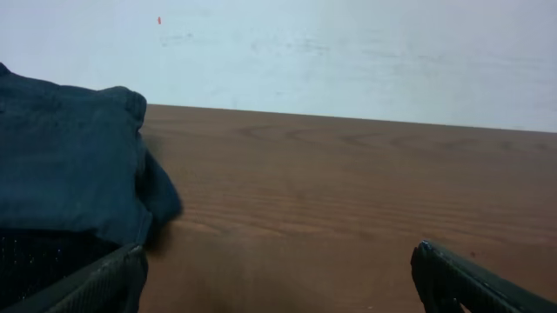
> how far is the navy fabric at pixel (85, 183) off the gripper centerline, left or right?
153 mm to the left
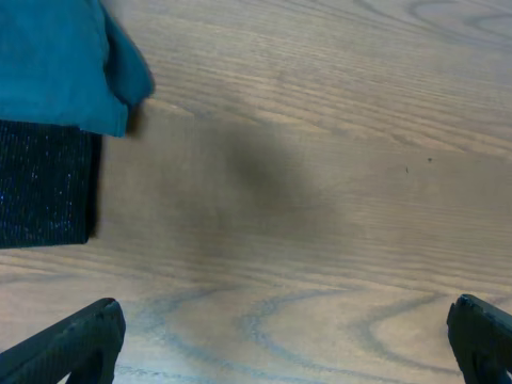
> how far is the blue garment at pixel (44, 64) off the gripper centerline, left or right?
188 mm to the left
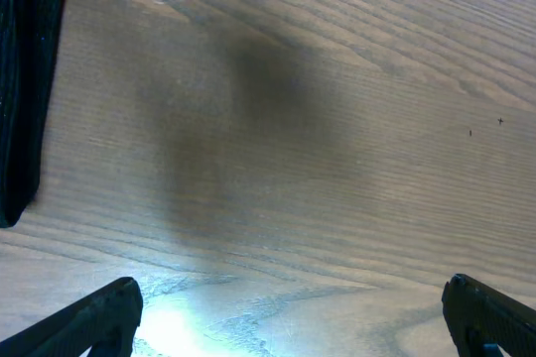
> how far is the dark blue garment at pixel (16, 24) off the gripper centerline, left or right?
164 mm to the left
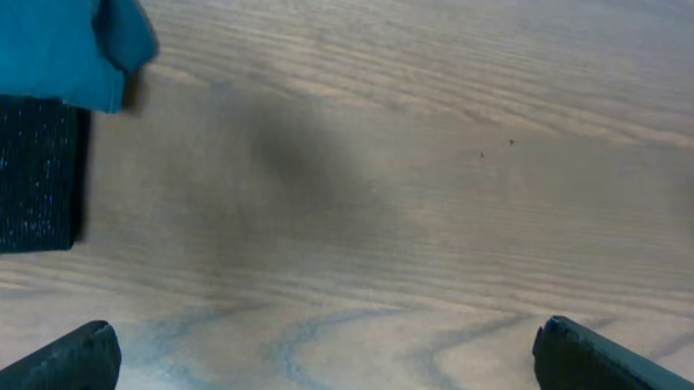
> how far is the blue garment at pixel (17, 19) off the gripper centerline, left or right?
188 mm to the left
